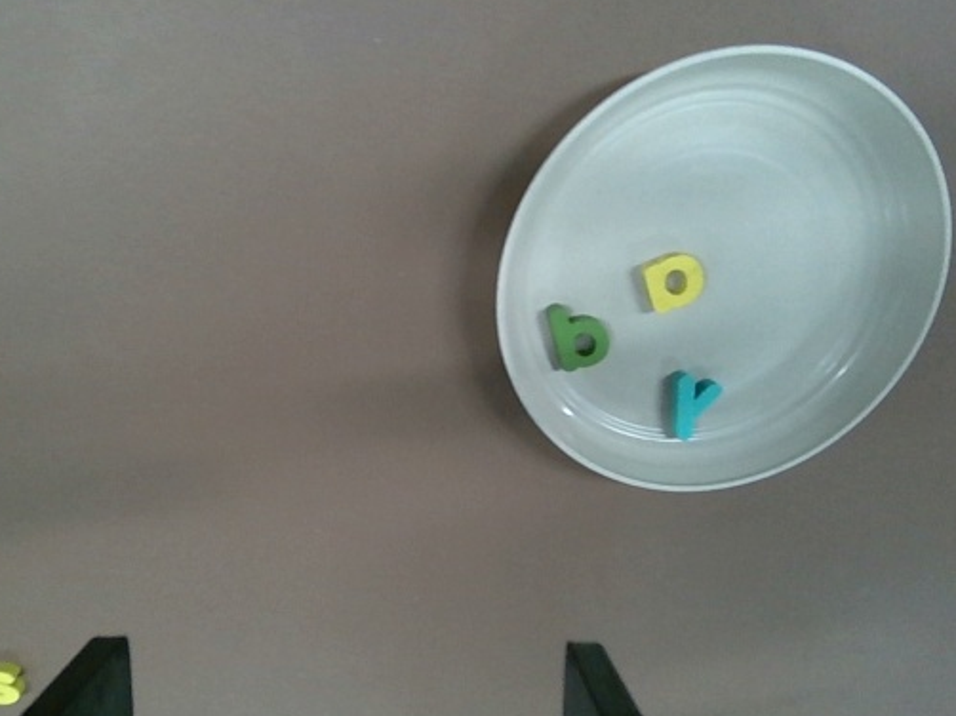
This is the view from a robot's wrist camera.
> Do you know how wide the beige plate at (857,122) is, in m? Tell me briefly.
0.197 metres
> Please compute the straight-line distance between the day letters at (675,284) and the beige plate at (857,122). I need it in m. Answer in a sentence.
I get 0.096 metres.
